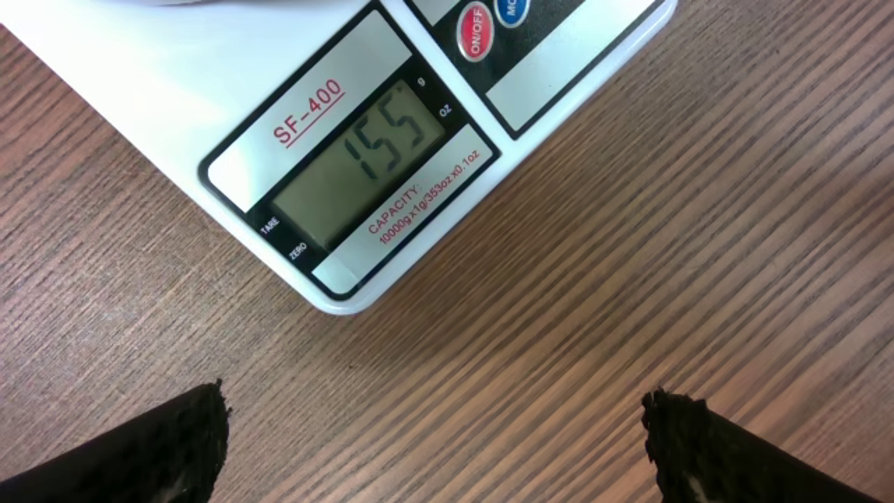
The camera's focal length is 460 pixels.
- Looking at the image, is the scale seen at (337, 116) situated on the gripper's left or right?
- To bring the tool in line with the scale, nudge it left.
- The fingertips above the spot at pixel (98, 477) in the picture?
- Yes.
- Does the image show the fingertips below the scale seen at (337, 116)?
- Yes.
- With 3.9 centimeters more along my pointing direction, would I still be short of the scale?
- Yes.
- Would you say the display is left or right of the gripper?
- To reach the display, the hand has to go left.
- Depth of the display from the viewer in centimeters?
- In camera coordinates, the display has a depth of 13.0 centimeters.
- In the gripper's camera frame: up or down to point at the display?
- In the gripper's camera frame, the direction toward the display is up.
